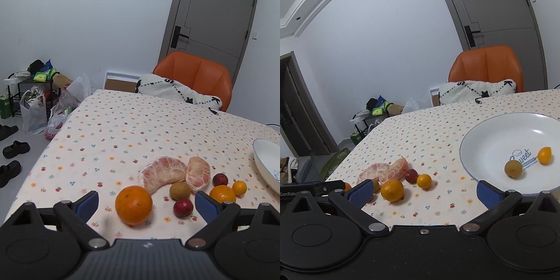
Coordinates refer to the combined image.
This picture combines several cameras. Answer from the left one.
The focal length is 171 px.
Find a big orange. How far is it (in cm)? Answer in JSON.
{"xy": [134, 204], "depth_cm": 16.6}
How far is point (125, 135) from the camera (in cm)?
32.1
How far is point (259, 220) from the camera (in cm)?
6.8
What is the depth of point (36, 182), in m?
0.192
